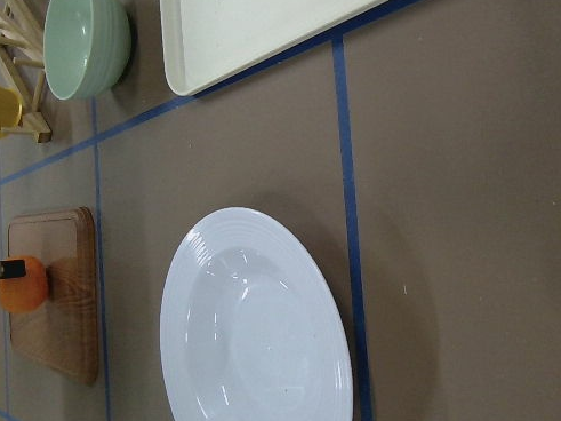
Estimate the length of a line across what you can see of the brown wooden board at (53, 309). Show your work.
Actual span ≈ 20.5 cm
Endpoints: (51, 213), (55, 368)
Span in the image = √((55 − 51)² + (368 − 213)²) = 155 px
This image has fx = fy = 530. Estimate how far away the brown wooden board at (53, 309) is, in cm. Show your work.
Distance = focal length × actual span ÷ span in the image = 530 × 20.5 ÷ 155 = 70.1 cm
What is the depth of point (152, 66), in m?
0.542
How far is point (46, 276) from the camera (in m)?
0.715
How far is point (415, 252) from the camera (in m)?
0.320
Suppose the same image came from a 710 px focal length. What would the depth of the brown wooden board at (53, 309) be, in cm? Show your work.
Distance = focal length × actual span ÷ span in the image = 710 × 20.5 ÷ 155 = 93.9 cm
